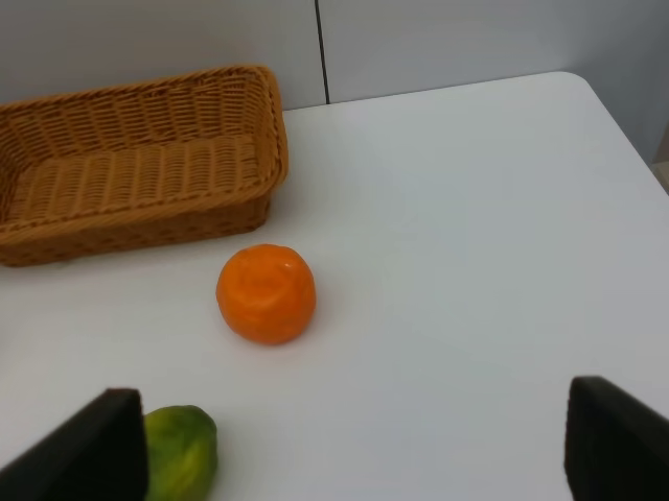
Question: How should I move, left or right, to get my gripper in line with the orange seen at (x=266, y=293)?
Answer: That's left.

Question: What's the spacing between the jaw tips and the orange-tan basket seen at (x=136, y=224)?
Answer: Estimated at 42.7 centimetres.

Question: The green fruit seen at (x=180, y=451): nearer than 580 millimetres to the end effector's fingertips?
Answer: Yes

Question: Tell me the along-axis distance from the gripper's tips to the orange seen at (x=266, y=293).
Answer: 30.0 centimetres from the fingertips.

